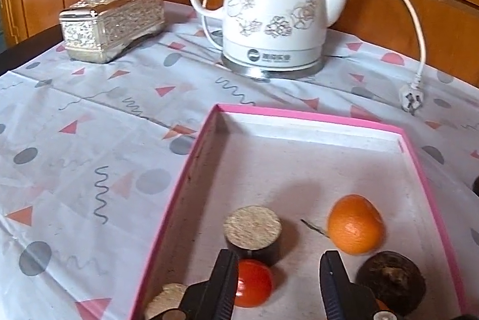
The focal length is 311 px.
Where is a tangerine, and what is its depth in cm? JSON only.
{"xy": [354, 224], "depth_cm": 19.0}
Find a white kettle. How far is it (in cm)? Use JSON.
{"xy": [274, 20], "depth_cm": 35.0}
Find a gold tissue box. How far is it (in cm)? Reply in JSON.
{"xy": [112, 23], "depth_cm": 39.8}
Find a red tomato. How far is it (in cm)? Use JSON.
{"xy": [253, 283], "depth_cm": 16.6}
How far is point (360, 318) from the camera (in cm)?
7.9
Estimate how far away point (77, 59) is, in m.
0.43
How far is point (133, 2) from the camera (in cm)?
41.7
